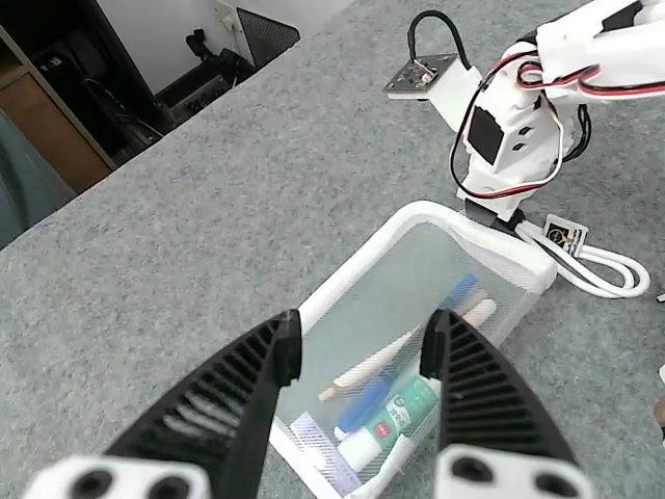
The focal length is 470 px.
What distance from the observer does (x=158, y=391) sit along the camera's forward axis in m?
0.358

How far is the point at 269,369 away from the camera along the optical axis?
0.359 feet

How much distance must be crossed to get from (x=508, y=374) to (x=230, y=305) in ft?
1.015

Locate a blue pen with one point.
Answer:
[364,406]

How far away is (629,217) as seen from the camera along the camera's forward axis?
35.1cm

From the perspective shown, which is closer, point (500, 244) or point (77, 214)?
point (500, 244)

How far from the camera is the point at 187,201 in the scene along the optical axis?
0.461 m

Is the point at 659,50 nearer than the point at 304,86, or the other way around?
the point at 659,50

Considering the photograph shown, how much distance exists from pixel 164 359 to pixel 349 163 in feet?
0.764

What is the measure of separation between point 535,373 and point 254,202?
271mm

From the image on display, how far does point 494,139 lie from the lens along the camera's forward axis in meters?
0.275

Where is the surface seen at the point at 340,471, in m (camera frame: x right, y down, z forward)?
(0.012, 0.137, 0.287)

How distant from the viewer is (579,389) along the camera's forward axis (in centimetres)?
29.6

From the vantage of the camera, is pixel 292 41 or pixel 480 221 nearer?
pixel 480 221

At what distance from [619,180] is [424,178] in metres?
0.149

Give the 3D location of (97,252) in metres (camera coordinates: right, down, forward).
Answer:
(-0.212, 0.007, 0.449)

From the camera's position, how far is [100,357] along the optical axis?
0.385 m

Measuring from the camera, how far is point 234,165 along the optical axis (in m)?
0.474
